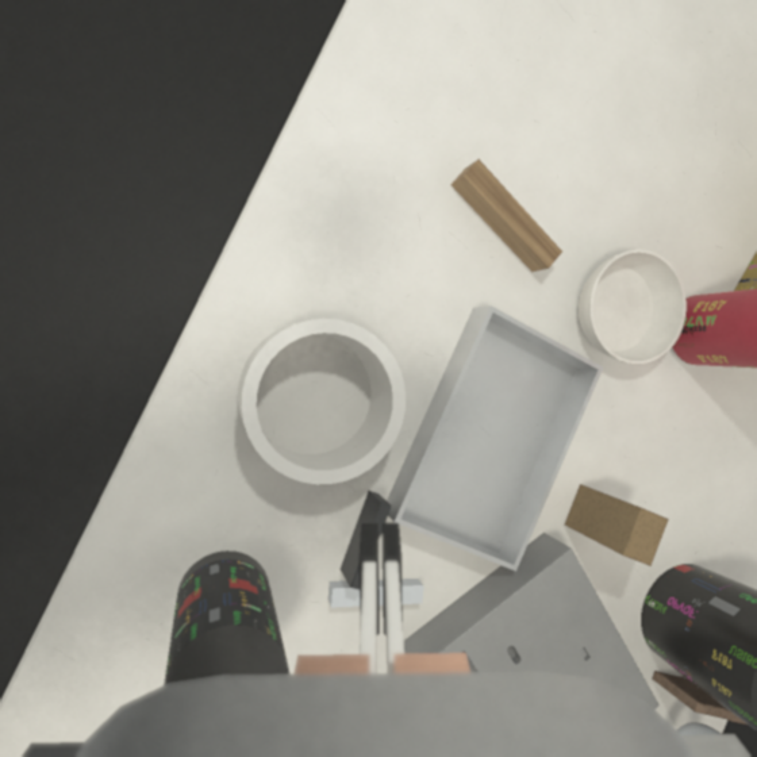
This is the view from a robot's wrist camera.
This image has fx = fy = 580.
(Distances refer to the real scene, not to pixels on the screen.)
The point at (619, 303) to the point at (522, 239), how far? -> 10 cm
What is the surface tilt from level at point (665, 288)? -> 73°
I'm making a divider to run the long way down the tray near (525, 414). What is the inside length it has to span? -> 14 cm
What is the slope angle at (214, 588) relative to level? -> 90°
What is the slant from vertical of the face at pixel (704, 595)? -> 2°
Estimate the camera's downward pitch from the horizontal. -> 74°
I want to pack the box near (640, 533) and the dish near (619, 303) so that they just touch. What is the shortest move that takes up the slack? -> 9 cm
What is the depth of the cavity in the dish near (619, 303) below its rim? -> 2 cm
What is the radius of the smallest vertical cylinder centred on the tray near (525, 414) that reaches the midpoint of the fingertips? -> 13 cm
